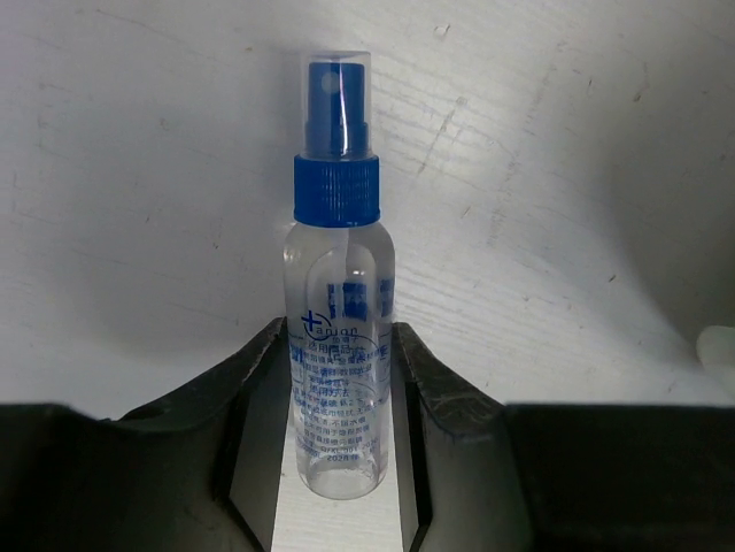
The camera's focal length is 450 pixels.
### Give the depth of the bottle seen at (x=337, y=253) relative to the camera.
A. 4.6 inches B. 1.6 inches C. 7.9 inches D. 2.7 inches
A

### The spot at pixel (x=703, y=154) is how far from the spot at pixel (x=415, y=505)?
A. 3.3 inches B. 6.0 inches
B

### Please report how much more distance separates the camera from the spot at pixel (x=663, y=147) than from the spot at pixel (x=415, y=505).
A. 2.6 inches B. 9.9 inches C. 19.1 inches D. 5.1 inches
A

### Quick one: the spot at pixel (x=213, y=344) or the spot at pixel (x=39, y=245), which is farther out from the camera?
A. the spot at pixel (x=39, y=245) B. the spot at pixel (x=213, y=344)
B

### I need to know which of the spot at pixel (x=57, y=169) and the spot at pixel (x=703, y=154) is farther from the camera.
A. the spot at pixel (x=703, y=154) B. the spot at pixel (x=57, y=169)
A

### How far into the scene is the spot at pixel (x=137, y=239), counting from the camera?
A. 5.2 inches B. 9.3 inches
A

